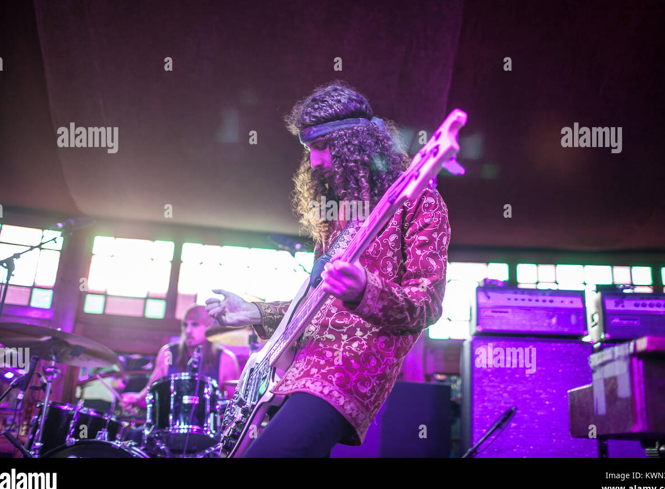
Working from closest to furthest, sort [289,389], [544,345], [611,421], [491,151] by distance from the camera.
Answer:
[289,389] < [611,421] < [544,345] < [491,151]

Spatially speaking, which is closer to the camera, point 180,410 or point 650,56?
point 180,410

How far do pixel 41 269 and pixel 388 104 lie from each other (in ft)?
18.8

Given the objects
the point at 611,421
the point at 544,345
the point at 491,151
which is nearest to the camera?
the point at 611,421

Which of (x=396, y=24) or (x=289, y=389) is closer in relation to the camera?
(x=289, y=389)

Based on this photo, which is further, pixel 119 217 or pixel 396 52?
pixel 119 217

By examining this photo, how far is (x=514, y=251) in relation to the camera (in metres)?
8.93

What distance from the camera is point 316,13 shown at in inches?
233

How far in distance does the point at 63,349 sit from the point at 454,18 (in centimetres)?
501

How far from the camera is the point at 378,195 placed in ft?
5.62

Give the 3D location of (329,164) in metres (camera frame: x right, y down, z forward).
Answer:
(-0.01, -0.25, 1.75)

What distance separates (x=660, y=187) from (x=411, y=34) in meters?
3.99

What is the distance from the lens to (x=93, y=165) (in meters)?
7.53

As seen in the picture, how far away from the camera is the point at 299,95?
21.2 feet

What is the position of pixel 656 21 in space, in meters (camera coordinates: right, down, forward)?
(3.52, -2.43, 5.99)

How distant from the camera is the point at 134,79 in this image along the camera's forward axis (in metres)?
6.52

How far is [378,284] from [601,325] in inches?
110

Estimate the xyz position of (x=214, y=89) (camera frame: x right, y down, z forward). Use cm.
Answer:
(-140, -184, 659)

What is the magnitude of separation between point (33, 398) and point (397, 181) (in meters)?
7.82

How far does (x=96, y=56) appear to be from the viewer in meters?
6.34

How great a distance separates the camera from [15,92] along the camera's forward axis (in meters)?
6.67

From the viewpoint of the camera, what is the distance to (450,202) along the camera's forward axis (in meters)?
8.03

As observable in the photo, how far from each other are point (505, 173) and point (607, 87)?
1.58m
